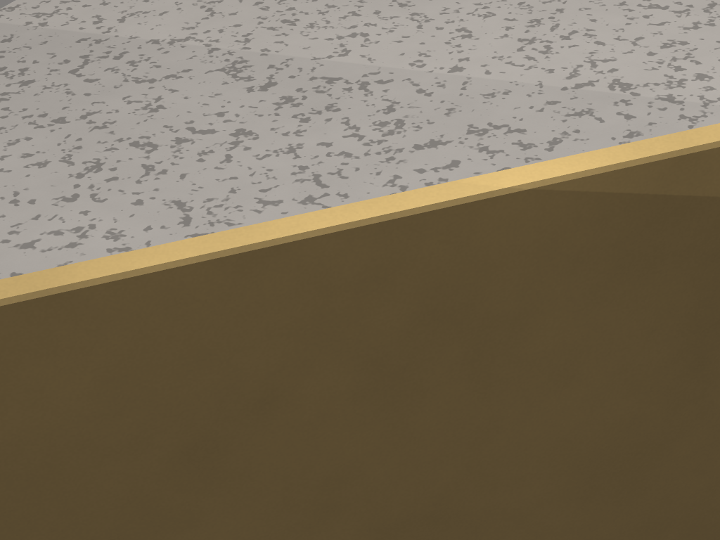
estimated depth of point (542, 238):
35.1 cm.
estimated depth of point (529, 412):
39.2 cm.
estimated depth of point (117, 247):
75.8 cm.
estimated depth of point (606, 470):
42.0 cm.
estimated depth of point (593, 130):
83.5 cm.
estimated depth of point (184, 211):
78.8 cm.
